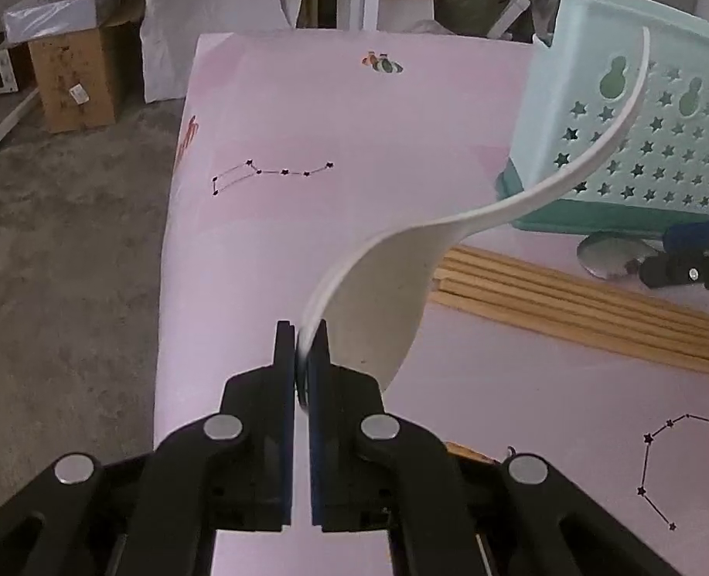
Q: what depth is pixel (x=6, y=62) at
(in inches)
A: 47.4 in
Q: Is the mint-green basket @ (x=678, y=130) more remote from the camera than the white plastic spoon @ (x=376, y=299)?
A: yes
Q: Determine whether pixel (x=92, y=172) or the table @ (x=267, y=98) is closer to the camera.
A: the table @ (x=267, y=98)
Q: Say the depth of pixel (x=215, y=117). (in inches)
A: 13.7 in
Q: Give me the depth of pixel (x=358, y=229). (in inches)
A: 10.4 in
Q: How far away from the viewer does pixel (x=611, y=407) sit, in inches?
A: 7.7 in
Q: Camera-to-pixel (x=354, y=170) range, in inches?
A: 11.9 in
